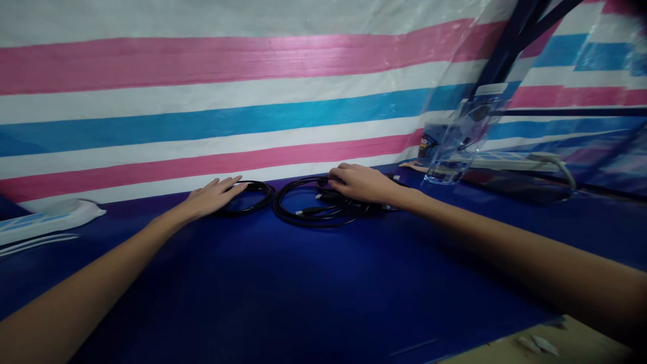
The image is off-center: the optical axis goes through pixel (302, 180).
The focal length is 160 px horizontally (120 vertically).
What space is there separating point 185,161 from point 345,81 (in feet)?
1.56

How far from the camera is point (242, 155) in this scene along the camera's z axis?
1.439 ft

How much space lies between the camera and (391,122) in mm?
415

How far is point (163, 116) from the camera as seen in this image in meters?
0.33

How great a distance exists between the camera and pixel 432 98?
1.371 feet

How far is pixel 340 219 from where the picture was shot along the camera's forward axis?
0.870ft

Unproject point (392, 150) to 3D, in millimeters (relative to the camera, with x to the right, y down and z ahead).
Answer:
(268, -119, 472)

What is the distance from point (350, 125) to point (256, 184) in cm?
30.6

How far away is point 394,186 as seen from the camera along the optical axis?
207mm

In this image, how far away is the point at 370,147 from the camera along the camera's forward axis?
457 mm

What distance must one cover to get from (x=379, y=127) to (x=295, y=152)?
0.23m

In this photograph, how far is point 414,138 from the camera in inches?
18.96

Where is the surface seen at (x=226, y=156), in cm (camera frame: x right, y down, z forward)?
(-20.6, -8.7, 43.6)

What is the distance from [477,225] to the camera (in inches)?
6.33

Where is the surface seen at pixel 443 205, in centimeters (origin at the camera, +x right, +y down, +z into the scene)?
(16.2, 3.9, 18.3)

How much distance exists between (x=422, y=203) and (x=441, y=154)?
0.28 meters
